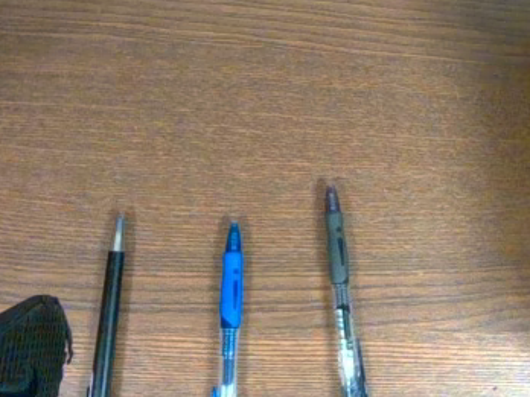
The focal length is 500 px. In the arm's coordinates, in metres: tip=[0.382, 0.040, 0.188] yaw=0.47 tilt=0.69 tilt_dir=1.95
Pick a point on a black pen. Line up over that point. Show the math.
Black pen: pixel (99, 390)
Spot straight below the gripper: (286, 280)
Error right in the image ≈ -0.099 m
Error up in the image ≈ -0.058 m
Image right, in the arm's axes = (cos(yaw), sin(yaw)) = (cos(0.47), sin(0.47)) = (0.892, 0.453)
Image up, in the arm's axes = (-sin(yaw), cos(yaw)) = (-0.453, 0.892)
Move = error right · image right + error up · image up = -0.099 · (0.892, 0.453) + (-0.058) · (-0.453, 0.892) = (-0.062, -0.097) m
New position = tip + move = (0.382, 0.040) + (-0.062, -0.097) = (0.320, -0.057) m
Distance to move = √((-0.062)² + (-0.097)²) = 0.115 m
Lined up before moving (within 0.02 m)? 0.115 ≥ 0.02, so no
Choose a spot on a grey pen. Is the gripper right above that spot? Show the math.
Grey pen: pixel (349, 344)
Spot straight below the gripper: (286, 280)
Error right in the image ≈ 0.036 m
Error up in the image ≈ -0.035 m
Image right, in the arm's axes = (cos(yaw), sin(yaw)) = (cos(0.47), sin(0.47)) = (0.892, 0.453)
Image up, in the arm's axes = (-sin(yaw), cos(yaw)) = (-0.453, 0.892)
Move = error right · image right + error up · image up = 0.036 · (0.892, 0.453) + (-0.035) · (-0.453, 0.892) = (0.048, -0.015) m
New position = tip + move = (0.382, 0.040) + (0.048, -0.015) = (0.430, 0.025) m
Distance to move = √(0.048² + (-0.015)²) = 0.050 m
Lined up (within 0.02 m)? 0.050 ≥ 0.02, so no
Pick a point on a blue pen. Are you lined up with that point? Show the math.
Blue pen: pixel (230, 294)
Spot straight below the gripper: (286, 280)
Error right in the image ≈ -0.030 m
Error up in the image ≈ -0.007 m
Image right, in the arm's axes = (cos(yaw), sin(yaw)) = (cos(0.47), sin(0.47)) = (0.892, 0.453)
Image up, in the arm's axes = (-sin(yaw), cos(yaw)) = (-0.453, 0.892)
Move = error right · image right + error up · image up = -0.030 · (0.892, 0.453) + (-0.007) · (-0.453, 0.892) = (-0.024, -0.020) m
New position = tip + move = (0.382, 0.040) + (-0.024, -0.020) = (0.358, 0.020) m
Distance to move = √((-0.024)² + (-0.020)²) = 0.031 m
Lined up (within 0.02 m)? 0.031 ≥ 0.02, so no
